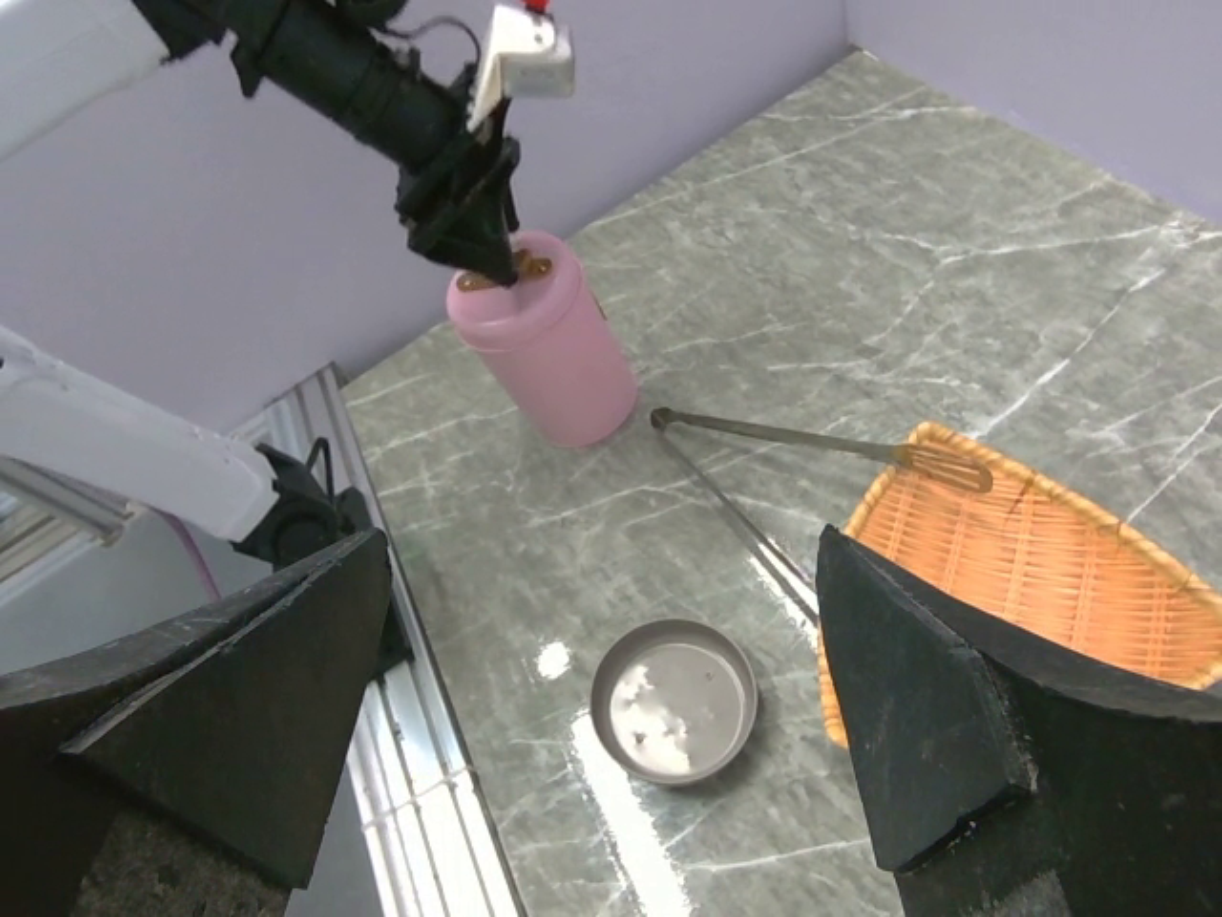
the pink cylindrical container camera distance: 0.561 m
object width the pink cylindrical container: 0.099 m
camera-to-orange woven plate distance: 0.484 m
